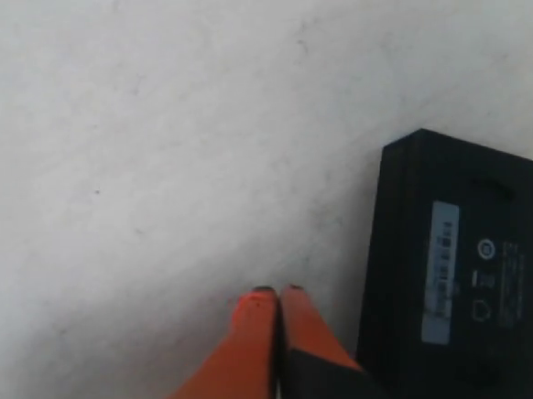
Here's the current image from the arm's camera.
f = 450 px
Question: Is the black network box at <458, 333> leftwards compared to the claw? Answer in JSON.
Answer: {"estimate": false}

